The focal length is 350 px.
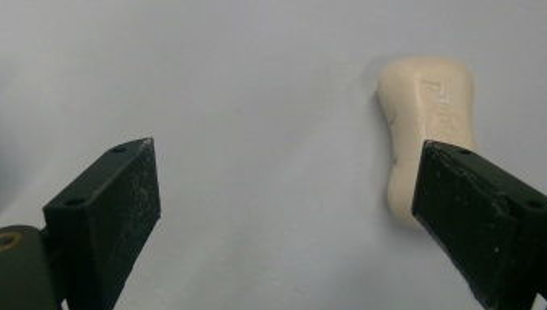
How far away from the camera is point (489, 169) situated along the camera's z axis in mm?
85

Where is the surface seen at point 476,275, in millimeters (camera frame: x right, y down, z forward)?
(46, 27, 80)

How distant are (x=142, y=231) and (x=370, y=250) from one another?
13.9 cm

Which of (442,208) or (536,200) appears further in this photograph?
(442,208)

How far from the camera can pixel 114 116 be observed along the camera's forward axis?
0.205 metres

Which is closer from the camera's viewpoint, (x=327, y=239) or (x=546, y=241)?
(x=546, y=241)

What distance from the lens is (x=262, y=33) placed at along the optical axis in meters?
0.222

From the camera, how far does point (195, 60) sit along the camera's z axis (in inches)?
8.49

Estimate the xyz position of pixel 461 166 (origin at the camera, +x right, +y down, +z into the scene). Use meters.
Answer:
(0.046, 0.003, 0.088)

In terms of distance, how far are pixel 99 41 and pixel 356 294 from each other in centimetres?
21.1

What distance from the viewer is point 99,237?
0.233 ft

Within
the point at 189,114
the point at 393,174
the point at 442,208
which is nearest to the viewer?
the point at 442,208

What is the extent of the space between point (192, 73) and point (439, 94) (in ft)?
0.455

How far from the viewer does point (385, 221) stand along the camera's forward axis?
0.197 m

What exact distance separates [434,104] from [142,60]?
0.168m

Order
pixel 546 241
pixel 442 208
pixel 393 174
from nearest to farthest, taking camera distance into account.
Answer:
1. pixel 546 241
2. pixel 442 208
3. pixel 393 174

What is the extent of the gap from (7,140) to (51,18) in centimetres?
8.0

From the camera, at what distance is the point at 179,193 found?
196mm

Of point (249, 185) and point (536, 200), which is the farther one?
point (249, 185)

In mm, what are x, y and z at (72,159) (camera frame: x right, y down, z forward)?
(-115, 3, 198)

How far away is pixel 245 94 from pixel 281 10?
0.062m

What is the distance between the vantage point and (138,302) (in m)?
0.181

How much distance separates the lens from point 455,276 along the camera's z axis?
19.2 cm
